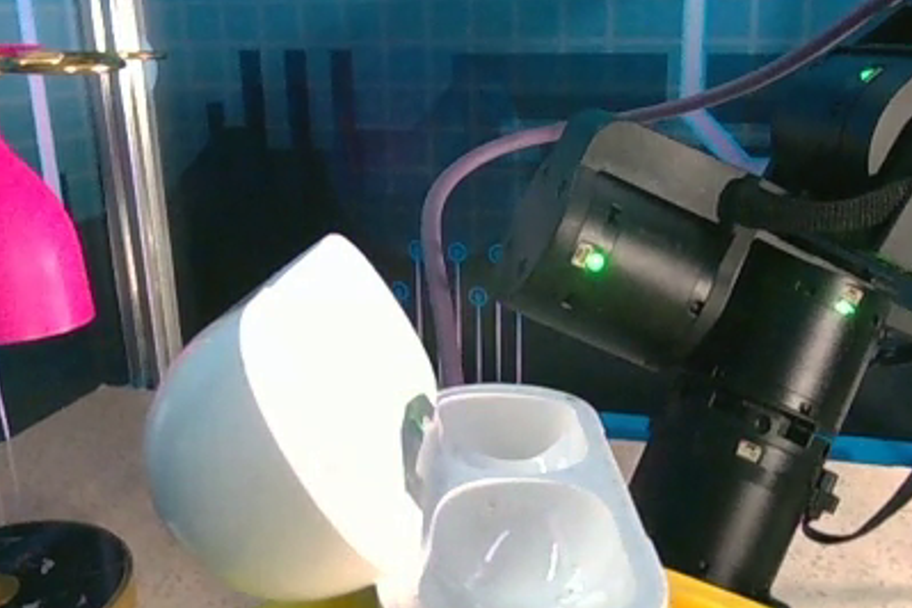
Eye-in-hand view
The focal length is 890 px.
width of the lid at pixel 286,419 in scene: 2.2 cm
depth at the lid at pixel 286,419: 6.1 cm
